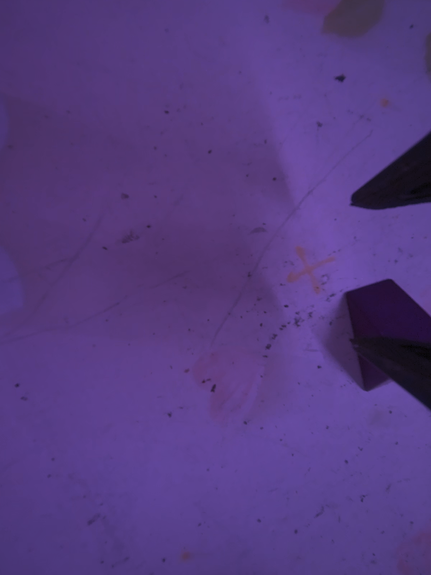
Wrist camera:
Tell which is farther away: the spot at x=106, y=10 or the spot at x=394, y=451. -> the spot at x=394, y=451
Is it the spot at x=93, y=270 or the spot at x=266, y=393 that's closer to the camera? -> the spot at x=93, y=270
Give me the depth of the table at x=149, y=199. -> 4.0 in
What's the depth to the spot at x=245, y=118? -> 4.1 in
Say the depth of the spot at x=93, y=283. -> 4.0 in
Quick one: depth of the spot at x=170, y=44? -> 3.8 in
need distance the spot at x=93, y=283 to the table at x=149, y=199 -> 1.6 in
